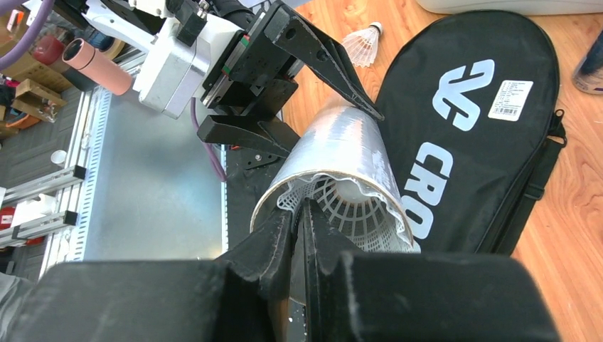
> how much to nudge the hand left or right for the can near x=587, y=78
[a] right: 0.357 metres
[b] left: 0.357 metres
a
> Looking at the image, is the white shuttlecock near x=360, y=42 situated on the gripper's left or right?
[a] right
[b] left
a
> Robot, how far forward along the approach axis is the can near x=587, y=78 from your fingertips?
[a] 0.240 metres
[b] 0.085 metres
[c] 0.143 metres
a
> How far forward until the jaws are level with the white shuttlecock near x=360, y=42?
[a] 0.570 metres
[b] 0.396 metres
b
